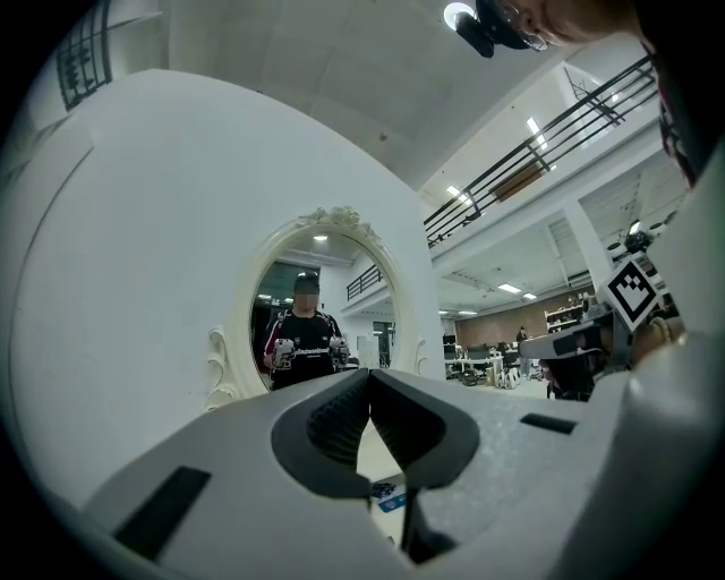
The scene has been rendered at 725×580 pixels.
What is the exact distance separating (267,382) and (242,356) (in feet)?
0.294

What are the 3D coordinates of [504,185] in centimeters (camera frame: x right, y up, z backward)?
(231.5, 170.0, -209.6)

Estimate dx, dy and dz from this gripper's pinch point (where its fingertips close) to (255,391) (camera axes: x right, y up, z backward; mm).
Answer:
(-255, -182, -202)

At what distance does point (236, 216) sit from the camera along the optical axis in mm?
400

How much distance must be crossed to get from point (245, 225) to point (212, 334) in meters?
0.299

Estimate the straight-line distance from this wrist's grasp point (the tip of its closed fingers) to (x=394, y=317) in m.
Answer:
0.482

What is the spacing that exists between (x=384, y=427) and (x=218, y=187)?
698mm

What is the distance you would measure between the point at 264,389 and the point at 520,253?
12.376ft

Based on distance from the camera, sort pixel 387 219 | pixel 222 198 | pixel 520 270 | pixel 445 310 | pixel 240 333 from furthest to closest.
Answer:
pixel 445 310, pixel 520 270, pixel 387 219, pixel 222 198, pixel 240 333

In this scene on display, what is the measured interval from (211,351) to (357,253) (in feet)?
1.676

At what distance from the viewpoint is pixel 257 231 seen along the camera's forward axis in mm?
418

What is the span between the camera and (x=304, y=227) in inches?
18.88

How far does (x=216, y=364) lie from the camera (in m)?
0.287

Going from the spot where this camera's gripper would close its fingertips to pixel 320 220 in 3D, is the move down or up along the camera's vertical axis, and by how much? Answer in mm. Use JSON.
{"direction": "up", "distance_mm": 264}

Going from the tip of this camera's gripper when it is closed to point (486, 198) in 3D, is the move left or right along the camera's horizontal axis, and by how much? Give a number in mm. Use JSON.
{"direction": "right", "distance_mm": 2055}

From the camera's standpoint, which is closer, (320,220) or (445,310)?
(320,220)

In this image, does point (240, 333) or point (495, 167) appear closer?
point (240, 333)

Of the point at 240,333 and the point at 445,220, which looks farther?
the point at 445,220

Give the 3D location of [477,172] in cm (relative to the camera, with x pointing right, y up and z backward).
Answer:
(290.2, 296.7, -342.9)

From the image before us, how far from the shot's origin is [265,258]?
0.406m

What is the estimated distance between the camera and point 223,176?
1.352ft

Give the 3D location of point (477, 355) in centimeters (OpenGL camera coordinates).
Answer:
(334.7, -201.3, -434.2)

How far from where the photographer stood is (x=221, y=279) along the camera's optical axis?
1.134 ft

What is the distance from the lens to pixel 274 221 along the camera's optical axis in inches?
17.66

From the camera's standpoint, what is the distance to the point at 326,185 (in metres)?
0.592

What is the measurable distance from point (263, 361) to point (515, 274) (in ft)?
16.141

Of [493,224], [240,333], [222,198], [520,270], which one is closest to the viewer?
[240,333]
